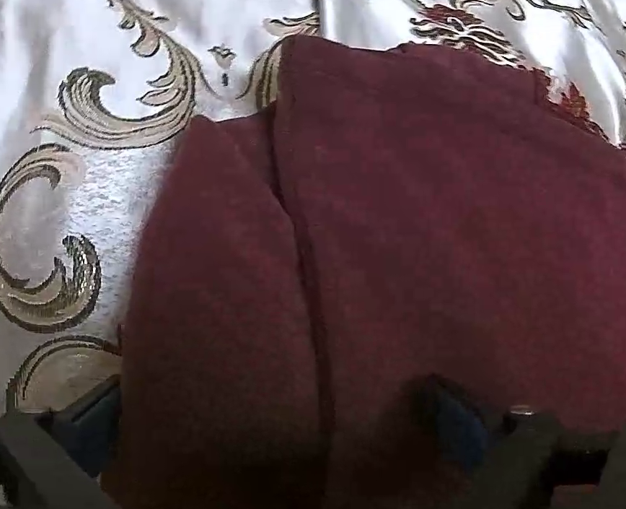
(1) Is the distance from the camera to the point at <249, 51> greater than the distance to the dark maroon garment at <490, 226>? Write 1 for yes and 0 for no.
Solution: 1
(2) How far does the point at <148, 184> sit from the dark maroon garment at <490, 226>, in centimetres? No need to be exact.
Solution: 14cm
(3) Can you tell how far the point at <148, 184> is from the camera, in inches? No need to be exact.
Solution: 8in
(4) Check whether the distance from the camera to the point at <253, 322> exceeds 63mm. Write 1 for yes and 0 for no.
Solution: 1
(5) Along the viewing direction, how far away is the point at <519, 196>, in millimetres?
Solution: 225mm
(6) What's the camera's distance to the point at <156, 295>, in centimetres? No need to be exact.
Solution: 15cm
